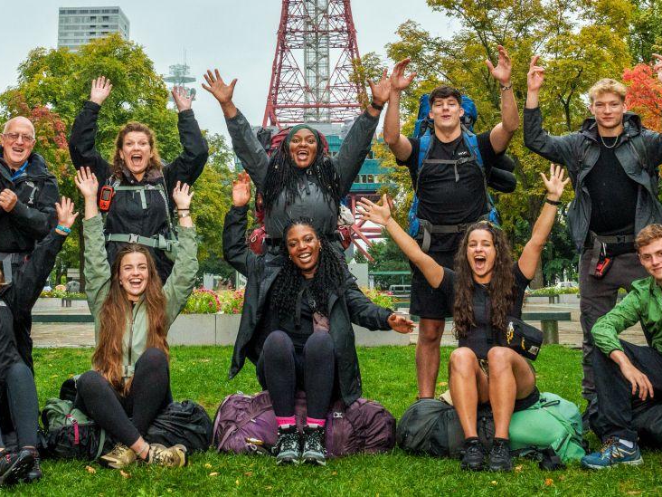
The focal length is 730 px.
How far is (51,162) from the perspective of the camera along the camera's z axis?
80.9ft

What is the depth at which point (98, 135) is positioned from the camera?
27740 mm

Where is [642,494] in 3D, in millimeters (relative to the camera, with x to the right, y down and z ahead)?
(1461, 1154, 3469)

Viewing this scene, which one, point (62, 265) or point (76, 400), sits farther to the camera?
point (62, 265)

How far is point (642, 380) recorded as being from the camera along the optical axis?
4076mm

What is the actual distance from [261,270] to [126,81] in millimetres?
26563

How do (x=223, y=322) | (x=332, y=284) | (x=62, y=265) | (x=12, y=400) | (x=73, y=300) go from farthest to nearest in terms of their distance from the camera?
1. (x=62, y=265)
2. (x=73, y=300)
3. (x=223, y=322)
4. (x=332, y=284)
5. (x=12, y=400)

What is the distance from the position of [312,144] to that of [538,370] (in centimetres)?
476

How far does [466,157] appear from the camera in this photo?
16.8 ft

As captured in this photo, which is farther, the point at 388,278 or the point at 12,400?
the point at 388,278

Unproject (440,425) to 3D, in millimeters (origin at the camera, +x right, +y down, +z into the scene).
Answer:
(650, 1049, 4351)

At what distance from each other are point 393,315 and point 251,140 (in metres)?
1.68

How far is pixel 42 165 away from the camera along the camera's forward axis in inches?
203

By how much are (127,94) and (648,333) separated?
27683 millimetres

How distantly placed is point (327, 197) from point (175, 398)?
2707 mm

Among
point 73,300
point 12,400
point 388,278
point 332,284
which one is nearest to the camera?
point 12,400

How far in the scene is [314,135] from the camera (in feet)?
16.5

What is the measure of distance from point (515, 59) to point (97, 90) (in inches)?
682

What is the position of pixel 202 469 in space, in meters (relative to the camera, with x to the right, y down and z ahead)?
(-0.70, 1.19, 3.95)

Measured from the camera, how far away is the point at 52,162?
2467 cm

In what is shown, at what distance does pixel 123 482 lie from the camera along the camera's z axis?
370 centimetres

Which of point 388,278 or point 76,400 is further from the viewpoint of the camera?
point 388,278

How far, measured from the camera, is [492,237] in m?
4.41
